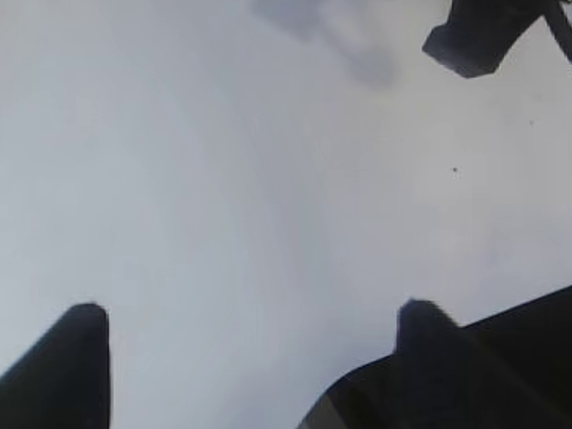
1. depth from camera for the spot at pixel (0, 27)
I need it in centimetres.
Approximately 31.0 cm
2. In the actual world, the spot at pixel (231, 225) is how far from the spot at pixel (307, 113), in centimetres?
Approximately 5.9 cm
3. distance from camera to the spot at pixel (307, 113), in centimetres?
Approximately 33.7 cm
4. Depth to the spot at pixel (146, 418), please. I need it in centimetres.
Approximately 34.8 cm
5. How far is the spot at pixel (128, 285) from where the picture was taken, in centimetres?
Approximately 33.7 cm
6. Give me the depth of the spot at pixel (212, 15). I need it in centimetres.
Approximately 32.4 cm
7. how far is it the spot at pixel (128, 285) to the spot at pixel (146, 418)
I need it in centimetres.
Approximately 6.0 cm
